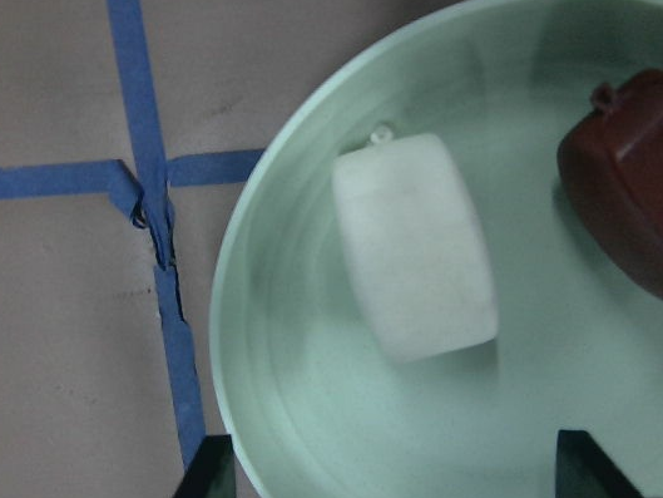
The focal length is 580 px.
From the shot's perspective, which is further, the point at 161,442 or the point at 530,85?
the point at 161,442

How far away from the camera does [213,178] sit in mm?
188

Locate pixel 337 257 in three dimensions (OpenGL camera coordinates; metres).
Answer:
(0.002, -0.003, -0.188)

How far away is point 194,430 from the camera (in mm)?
211

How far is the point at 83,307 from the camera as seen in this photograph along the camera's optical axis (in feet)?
0.659

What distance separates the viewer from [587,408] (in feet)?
0.656

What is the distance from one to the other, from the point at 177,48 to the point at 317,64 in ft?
0.142

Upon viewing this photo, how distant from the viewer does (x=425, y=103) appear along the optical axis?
0.173 m

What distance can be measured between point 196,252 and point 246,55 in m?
0.065

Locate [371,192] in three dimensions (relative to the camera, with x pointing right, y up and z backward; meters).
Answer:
(0.010, 0.014, -0.149)

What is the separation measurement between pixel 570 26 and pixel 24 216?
177 millimetres

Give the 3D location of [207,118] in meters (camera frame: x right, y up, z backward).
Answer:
(-0.039, 0.041, -0.184)

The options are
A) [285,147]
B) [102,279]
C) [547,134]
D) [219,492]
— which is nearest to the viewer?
[219,492]

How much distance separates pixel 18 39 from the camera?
0.591 feet

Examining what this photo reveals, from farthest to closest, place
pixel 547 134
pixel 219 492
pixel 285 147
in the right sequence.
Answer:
pixel 547 134 > pixel 285 147 > pixel 219 492

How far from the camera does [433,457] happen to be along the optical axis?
0.205m

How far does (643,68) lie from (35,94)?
184 millimetres

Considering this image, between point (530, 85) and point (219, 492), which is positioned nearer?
point (219, 492)

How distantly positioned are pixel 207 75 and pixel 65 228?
0.227ft

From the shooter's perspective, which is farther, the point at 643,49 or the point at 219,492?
the point at 643,49

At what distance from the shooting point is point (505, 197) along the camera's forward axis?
0.183 meters

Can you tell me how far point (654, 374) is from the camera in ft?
0.643
